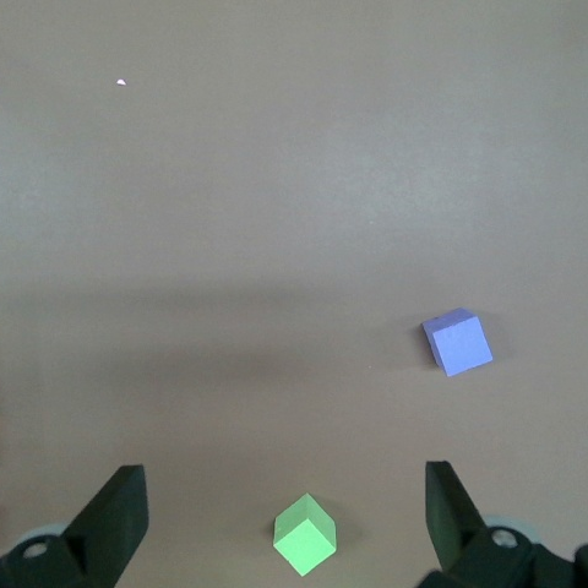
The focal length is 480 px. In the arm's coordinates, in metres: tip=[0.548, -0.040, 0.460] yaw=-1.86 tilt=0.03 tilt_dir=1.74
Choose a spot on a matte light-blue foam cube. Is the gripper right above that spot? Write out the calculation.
Matte light-blue foam cube: at (456, 336)
Spot straight below the gripper: (317, 295)
Offset right in the picture ≈ 0.167 m
Offset up in the picture ≈ -0.044 m
Picture right, in the arm's axes = (cos(yaw), sin(yaw)) = (cos(-1.86), sin(-1.86)) = (-0.285, -0.958)
Picture up, in the arm's axes = (-sin(yaw), cos(yaw)) = (0.958, -0.285)
Move = offset right × picture right + offset up × picture up = 0.167 × (-0.285, -0.958) + (-0.044) × (0.958, -0.285) = (-0.090, -0.147) m
Target = tip + move = (0.548, -0.040) + (-0.090, -0.147) = (0.458, -0.187) m
Distance to move = √((-0.090)² + (-0.147)²) = 0.172 m
Lined up (within 0.02 m)? 0.172 ≥ 0.02, so no
